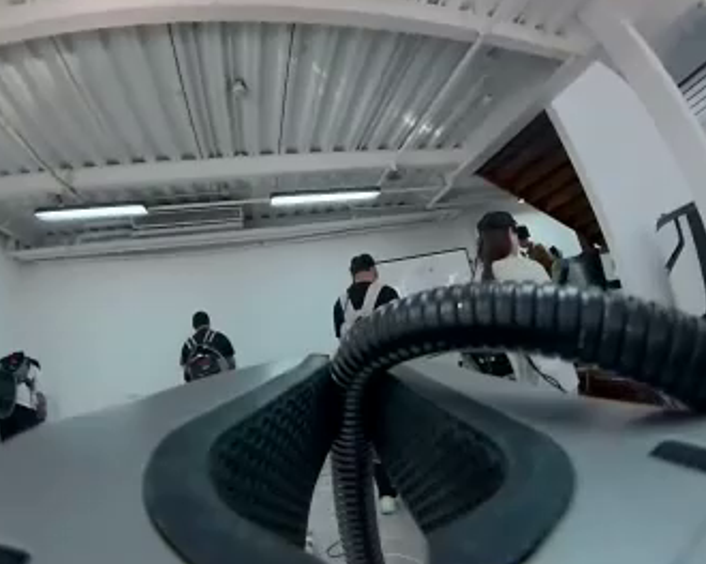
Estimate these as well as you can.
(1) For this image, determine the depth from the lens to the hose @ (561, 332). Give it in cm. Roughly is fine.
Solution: About 8 centimetres.
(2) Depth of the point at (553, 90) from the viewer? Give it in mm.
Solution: I'd estimate 2195 millimetres.
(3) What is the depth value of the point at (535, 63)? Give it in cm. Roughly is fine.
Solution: 209 centimetres or so.
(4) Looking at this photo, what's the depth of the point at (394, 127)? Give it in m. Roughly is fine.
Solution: Maybe 2.78 metres.
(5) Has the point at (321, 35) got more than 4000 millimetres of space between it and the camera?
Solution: No
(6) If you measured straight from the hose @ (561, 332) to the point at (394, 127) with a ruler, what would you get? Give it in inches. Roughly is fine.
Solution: It comes to 122 inches.
